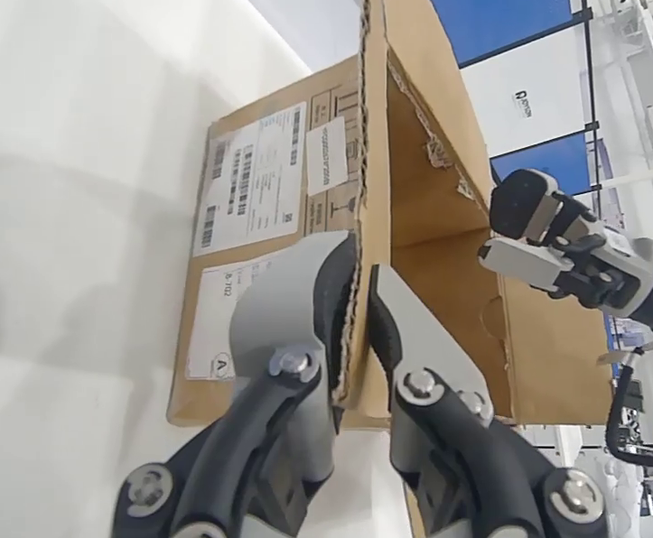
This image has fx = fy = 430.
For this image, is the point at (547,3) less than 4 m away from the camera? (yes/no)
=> yes
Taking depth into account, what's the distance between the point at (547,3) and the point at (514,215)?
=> 293.4 cm
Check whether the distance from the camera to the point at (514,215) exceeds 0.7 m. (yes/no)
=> no
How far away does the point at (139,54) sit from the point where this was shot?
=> 31.5 cm
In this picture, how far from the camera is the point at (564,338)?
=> 42.3 cm
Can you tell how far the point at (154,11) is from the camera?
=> 33.3 cm
